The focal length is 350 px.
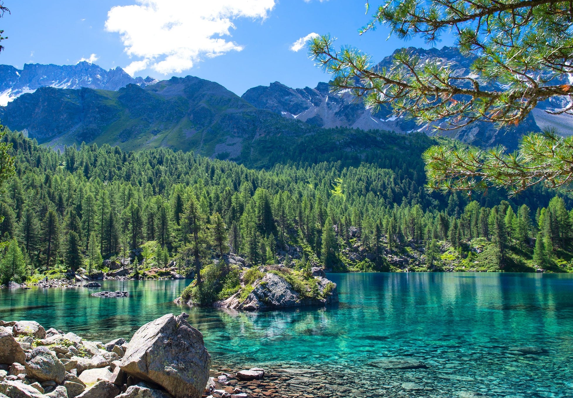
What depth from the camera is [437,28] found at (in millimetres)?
9200

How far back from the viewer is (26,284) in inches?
2990

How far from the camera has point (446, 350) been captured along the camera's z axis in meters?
23.6

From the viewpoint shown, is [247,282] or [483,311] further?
[247,282]

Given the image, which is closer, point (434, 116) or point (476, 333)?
point (434, 116)

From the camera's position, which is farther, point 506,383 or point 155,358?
point 506,383

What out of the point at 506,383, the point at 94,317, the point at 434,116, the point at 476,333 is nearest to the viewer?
the point at 434,116

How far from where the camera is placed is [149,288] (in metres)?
70.6

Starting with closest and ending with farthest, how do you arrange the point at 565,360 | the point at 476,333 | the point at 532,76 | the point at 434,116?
the point at 532,76
the point at 434,116
the point at 565,360
the point at 476,333

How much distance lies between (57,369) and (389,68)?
15.6 metres

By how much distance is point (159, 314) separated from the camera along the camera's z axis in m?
38.0

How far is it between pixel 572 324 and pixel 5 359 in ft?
139

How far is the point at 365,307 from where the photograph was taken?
45290 mm

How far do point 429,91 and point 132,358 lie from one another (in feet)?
42.3

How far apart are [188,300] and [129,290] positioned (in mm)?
24708

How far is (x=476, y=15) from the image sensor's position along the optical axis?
8.60m

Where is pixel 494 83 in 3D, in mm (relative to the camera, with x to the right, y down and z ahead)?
(5152, -2873, 8690)

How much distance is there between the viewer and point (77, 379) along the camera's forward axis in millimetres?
13817

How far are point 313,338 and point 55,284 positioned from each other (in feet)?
240

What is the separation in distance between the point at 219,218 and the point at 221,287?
2427 cm

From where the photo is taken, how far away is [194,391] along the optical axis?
42.5 ft

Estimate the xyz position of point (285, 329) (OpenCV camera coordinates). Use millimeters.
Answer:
(-106, 11462, 30788)

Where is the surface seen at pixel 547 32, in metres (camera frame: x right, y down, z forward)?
(6.45, -4.10, 8.64)
